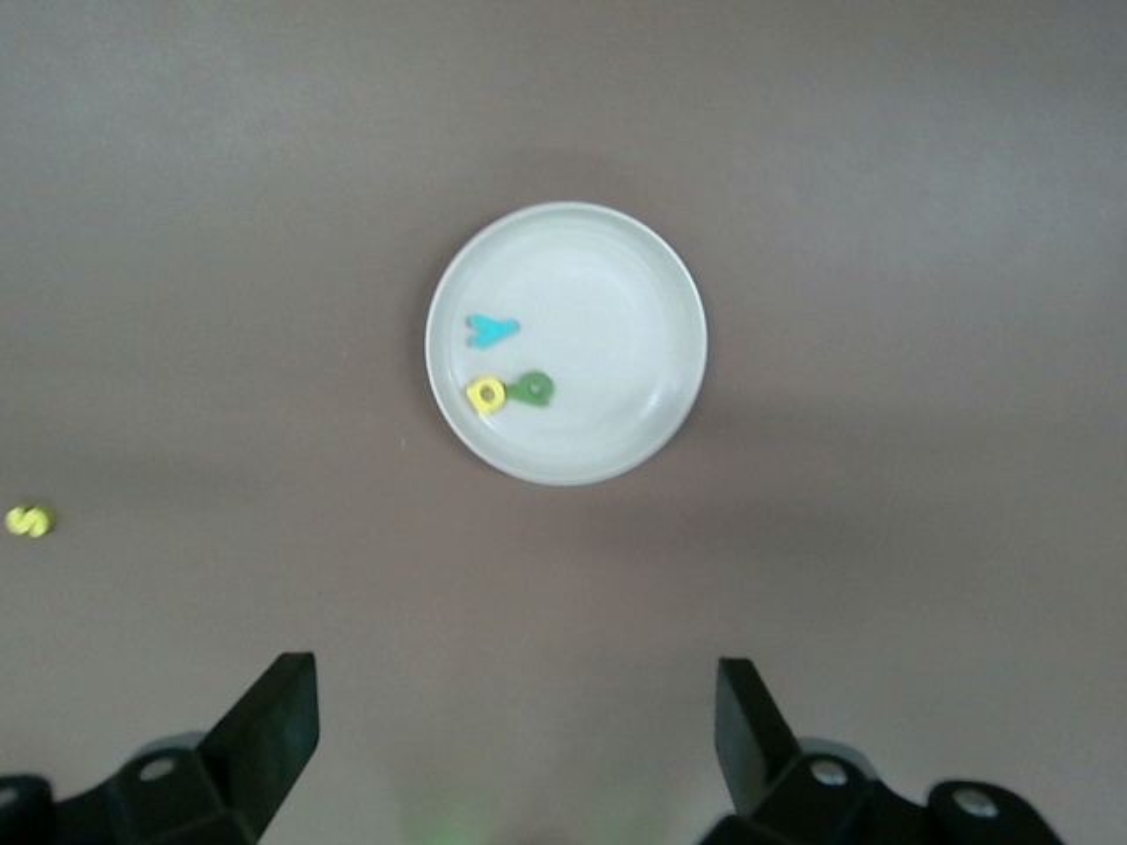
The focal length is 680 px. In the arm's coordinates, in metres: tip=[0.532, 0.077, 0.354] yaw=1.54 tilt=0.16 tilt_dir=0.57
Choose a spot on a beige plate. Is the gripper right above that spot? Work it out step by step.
Beige plate: at (615, 337)
Where the gripper would land: (506, 393)
Gap right in the picture ≈ 0.081 m
Gap up in the picture ≈ 0.039 m
Picture right, in the arm's axes = (cos(yaw), sin(yaw)) = (cos(1.54), sin(1.54)) = (0.031, 1.000)
Picture up, in the arm's axes = (-sin(yaw), cos(yaw)) = (-1.000, 0.031)
Move = gap right · picture right + gap up · picture up = 0.081 · (0.031, 1.000) + 0.039 · (-1.000, 0.031) = (-0.036, 0.082) m
New position = tip + move = (0.532, 0.077) + (-0.036, 0.082) = (0.496, 0.159) m
Length of the move = √((-0.036)² + 0.082²) = 0.090 m
Lined up (within 0.02 m)? 0.090 ≥ 0.02, so no
